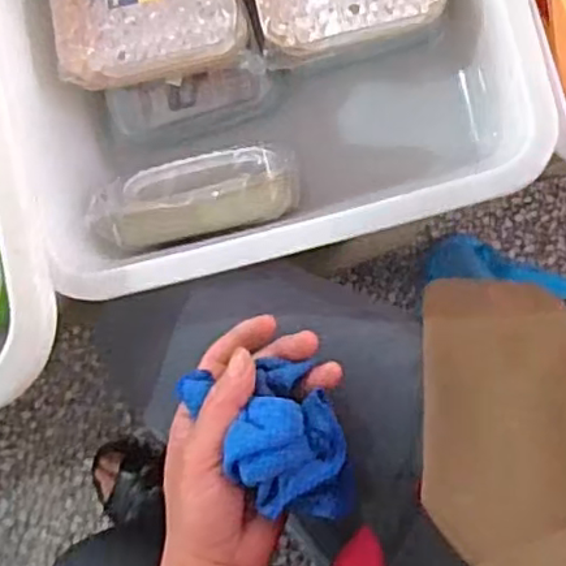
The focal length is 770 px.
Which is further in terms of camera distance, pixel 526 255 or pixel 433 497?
pixel 526 255

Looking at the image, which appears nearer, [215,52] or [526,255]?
[215,52]

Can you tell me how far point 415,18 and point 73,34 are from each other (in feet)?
0.786

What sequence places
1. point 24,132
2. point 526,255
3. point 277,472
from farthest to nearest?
1. point 526,255
2. point 24,132
3. point 277,472

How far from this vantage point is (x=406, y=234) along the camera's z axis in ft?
3.359

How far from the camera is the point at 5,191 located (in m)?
0.483

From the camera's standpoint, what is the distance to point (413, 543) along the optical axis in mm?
385

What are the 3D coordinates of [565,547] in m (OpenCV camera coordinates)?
(0.103, 0.093, 0.290)

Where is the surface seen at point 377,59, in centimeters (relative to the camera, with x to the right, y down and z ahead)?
(7.6, -18.0, 58.9)

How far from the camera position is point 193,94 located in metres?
0.613

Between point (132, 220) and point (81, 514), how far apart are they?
0.748 meters

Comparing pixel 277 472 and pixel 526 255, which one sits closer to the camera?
pixel 277 472

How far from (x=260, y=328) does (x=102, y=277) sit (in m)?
0.112

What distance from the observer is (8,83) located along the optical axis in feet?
1.674

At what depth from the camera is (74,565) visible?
70.9 centimetres

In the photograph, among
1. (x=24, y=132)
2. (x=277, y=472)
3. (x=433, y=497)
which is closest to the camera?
(x=433, y=497)

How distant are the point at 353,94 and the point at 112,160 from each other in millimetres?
195

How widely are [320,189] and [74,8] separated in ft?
0.749

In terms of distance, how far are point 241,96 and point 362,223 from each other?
173 mm

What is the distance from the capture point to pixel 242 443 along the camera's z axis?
1.449 feet

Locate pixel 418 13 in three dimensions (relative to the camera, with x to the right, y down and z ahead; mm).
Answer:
(89, -178, 479)

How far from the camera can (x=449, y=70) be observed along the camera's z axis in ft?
1.893

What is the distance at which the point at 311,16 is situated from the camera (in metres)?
0.490
